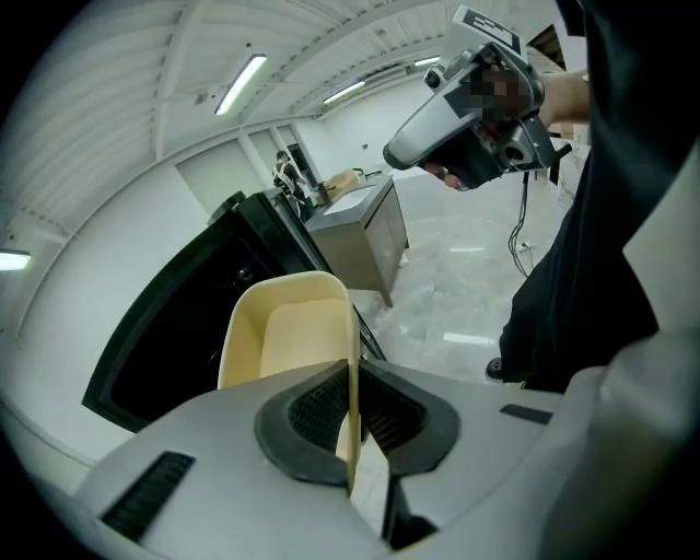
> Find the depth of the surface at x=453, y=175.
About 12 cm.
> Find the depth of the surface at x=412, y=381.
About 7 cm.
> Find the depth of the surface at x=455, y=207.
About 186 cm.
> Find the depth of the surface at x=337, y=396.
About 9 cm.
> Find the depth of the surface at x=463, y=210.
About 182 cm.
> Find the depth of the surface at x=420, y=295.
About 123 cm.
